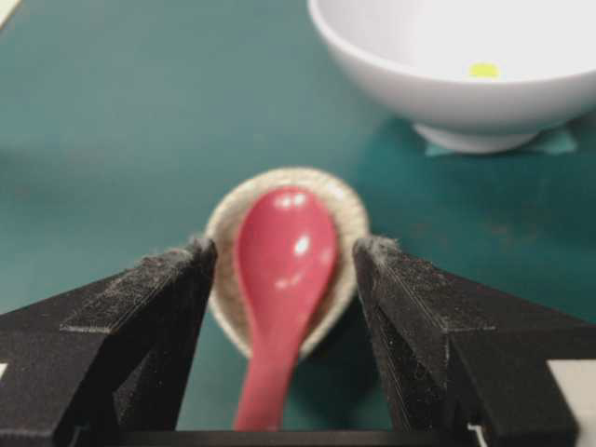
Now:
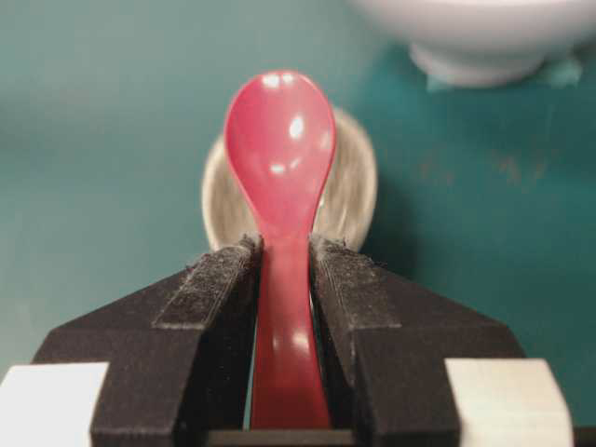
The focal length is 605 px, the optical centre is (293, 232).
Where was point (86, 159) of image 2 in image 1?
[102, 212]
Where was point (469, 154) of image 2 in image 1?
[464, 218]
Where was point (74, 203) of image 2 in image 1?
[87, 253]
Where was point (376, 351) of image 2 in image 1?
on the gripper
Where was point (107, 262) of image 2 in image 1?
hidden
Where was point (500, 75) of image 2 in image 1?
[497, 145]
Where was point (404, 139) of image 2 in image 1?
[402, 202]
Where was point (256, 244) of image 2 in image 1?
moved
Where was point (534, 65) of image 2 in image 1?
[530, 136]
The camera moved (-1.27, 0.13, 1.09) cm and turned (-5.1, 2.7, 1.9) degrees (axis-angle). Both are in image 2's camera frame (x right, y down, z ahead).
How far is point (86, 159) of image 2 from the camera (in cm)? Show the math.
In image 1: (102, 212)
Lens distortion: small
Corrected for the turn = (102, 212) rotated by (5.1, -2.7, -1.9) degrees = (67, 164)
Parallax in x = 67 − 86 = -19 px
Pixels from centre = 67 − 293 = -226 px
Depth = (focal length × move right − pixels from centre × move ahead) / parallax = (605 × (-1.27) − (-226) × 1.09) / (-19) = (-768.35 − (-246.34)) / (-19) = -522.01 / (-19) = 27.5 cm
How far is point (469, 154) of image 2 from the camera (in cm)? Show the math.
In image 1: (464, 218)
Lens distortion: small
Corrected for the turn = (464, 218) rotated by (5.1, -2.7, -1.9) degrees = (433, 159)
Parallax in x = 433 − 469 = -36 px
Pixels from centre = 433 − 293 = 140 px
Depth = (focal length × move right − pixels from centre × move ahead) / parallax = (605 × (-1.27) − 140 × 1.09) / (-36) = (-768.35 − 152.6) / (-36) = -920.95 / (-36) = 25.6 cm
